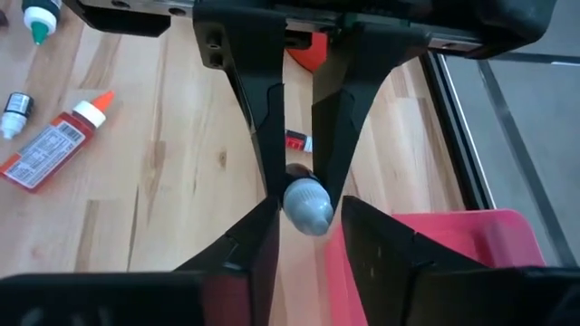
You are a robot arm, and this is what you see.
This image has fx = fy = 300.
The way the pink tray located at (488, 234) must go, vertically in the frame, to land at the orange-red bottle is up.
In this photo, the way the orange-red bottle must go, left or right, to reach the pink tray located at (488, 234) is right.
